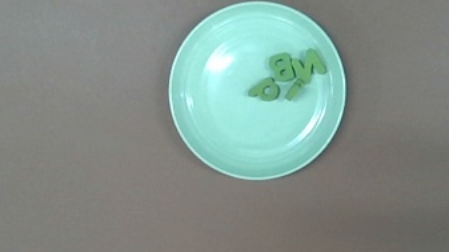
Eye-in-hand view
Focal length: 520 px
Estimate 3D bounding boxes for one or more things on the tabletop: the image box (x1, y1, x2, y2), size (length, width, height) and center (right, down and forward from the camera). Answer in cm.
- mint green plate: [169, 1, 346, 180], [19.5, 19.5, 2.1], [3.7, -3.9, 60.2] cm

